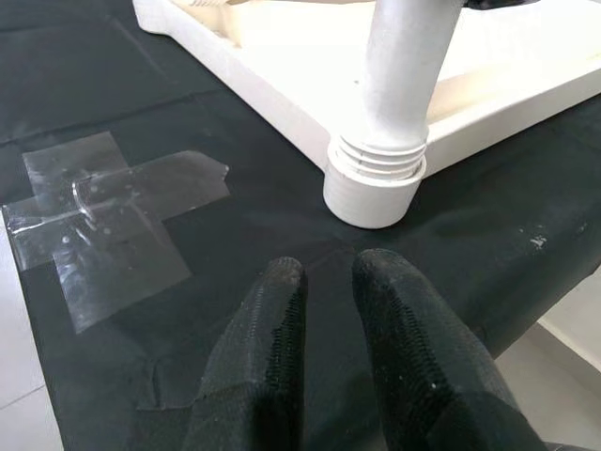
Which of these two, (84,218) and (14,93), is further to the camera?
(14,93)

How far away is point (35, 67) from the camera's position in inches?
12.50

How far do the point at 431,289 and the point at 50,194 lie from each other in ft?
0.727

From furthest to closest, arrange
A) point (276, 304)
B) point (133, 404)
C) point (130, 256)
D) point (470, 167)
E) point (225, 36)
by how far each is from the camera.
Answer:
point (225, 36) > point (470, 167) > point (130, 256) > point (133, 404) > point (276, 304)

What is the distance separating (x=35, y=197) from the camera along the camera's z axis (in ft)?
0.697

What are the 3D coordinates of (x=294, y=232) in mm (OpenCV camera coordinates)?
(-7, 6, 214)

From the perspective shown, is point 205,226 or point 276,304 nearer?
point 276,304

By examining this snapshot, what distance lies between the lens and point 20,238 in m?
0.192

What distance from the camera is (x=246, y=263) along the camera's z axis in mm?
197

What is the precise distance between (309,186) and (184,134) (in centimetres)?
9.9

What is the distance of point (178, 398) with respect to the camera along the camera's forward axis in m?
0.148

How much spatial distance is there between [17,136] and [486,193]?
30.8cm

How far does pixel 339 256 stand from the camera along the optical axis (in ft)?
0.684

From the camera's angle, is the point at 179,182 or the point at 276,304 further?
the point at 179,182

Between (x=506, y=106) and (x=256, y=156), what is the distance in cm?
16.9

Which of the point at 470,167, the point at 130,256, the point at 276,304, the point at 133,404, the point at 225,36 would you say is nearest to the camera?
the point at 276,304

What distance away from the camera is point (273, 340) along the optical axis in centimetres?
6.7

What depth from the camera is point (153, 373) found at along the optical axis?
15.4 cm

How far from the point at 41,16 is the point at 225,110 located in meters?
0.259

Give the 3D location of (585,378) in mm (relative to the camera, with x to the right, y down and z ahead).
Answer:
(608, 345, 841)

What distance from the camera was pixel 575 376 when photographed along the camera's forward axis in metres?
0.854

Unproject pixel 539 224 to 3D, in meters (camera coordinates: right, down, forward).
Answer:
(0.141, 0.002, 0.234)

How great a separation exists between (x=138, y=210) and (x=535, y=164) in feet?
0.880
